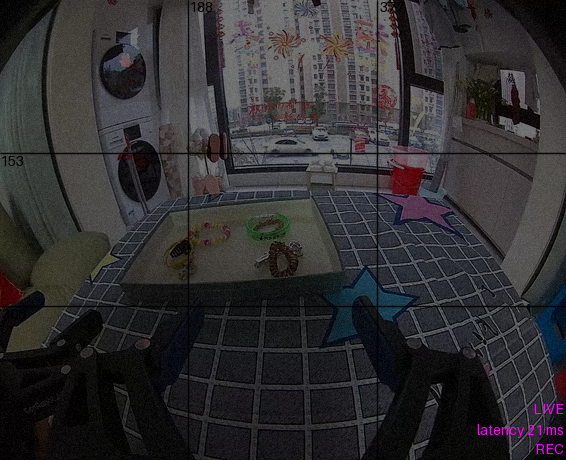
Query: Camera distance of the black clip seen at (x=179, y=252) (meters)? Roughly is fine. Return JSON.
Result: {"estimate_m": 0.3}
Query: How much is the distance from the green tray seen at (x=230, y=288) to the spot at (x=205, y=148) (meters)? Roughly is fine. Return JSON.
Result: {"estimate_m": 1.8}
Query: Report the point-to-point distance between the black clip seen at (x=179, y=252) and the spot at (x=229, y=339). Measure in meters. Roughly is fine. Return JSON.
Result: {"estimate_m": 0.2}
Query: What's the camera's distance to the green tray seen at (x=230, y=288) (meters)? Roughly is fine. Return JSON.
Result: {"estimate_m": 0.2}
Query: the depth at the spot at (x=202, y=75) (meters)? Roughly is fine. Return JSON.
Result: {"estimate_m": 1.5}
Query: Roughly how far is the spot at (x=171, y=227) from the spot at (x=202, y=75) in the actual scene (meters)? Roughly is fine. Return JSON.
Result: {"estimate_m": 1.9}
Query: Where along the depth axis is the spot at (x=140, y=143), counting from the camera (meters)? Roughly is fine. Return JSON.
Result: {"estimate_m": 1.3}
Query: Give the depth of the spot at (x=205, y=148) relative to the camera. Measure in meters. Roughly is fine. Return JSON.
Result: {"estimate_m": 1.7}
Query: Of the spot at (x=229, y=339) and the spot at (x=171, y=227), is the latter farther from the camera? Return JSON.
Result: {"estimate": true}
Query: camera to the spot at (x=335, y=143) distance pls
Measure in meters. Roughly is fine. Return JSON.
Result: {"estimate_m": 1.9}
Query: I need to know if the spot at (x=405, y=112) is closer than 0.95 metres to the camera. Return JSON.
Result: {"estimate": false}
